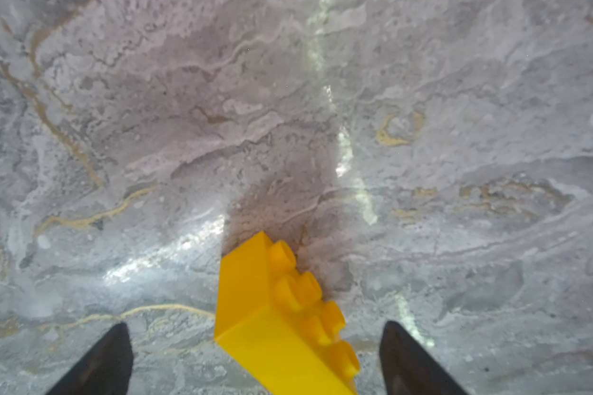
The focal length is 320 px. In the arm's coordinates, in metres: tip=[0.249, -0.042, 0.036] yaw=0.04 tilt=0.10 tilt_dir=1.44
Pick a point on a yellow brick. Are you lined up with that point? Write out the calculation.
Yellow brick: pixel (277, 326)
Where the gripper would land: (249, 341)
Gap right in the picture: about 0.007 m
Gap up in the picture: about 0.006 m
Picture right, in the arm's axes = (cos(yaw), sin(yaw)) = (cos(0.04), sin(0.04)) = (0.999, 0.040)
Picture up, in the arm's axes = (-sin(yaw), cos(yaw)) = (-0.040, 0.999)
Move = gap right * picture right + gap up * picture up = 0.007 * (0.999, 0.040) + 0.006 * (-0.040, 0.999) = (0.007, 0.006) m
Target = tip + move = (0.249, -0.042) + (0.007, 0.006) = (0.256, -0.036) m
Distance to move = sqrt(0.007^2 + 0.006^2) = 0.009 m
Lined up (within 0.02 m)? 0.009 < 0.02, so yes
